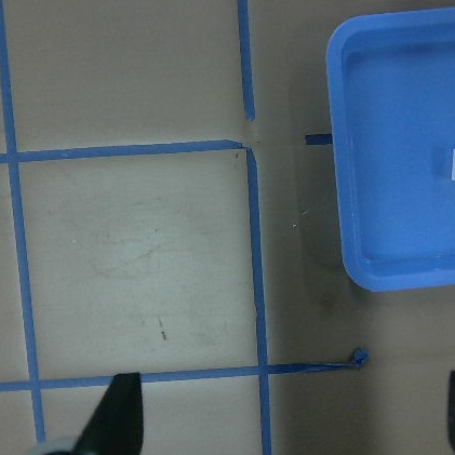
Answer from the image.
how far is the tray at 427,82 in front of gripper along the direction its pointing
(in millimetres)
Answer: Approximately 363 mm.
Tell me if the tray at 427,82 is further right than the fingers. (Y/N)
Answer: Y
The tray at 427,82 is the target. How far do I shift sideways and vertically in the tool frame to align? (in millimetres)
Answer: Right by 158 mm, up by 137 mm.
